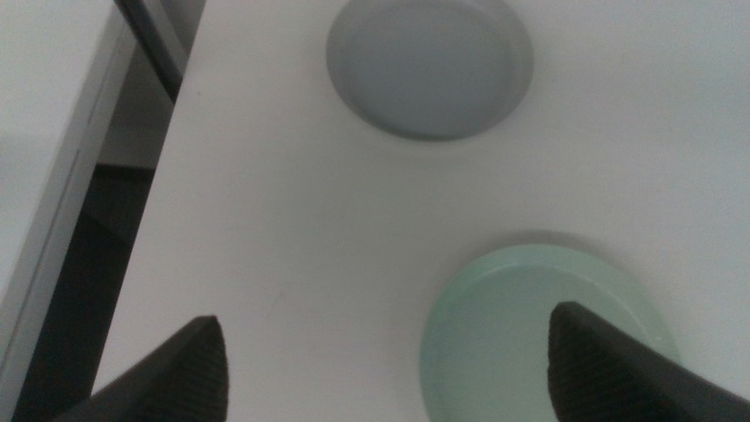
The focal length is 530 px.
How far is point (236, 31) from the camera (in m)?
0.521
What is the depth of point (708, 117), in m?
0.480
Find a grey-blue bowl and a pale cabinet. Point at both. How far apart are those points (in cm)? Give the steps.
Grey-blue bowl: pixel (430, 61), depth ≈ 50.5 cm
Pale cabinet: pixel (47, 130), depth ≈ 46.1 cm
Offset across the image ≈ 34.4 cm
Depth offset = 50.5 - 46.1 = 4.4 cm
Distance = √(offset across the image² + depth offset²) = √(34.4² + 4.4²) = 34.7 cm
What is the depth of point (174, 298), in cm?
41.0
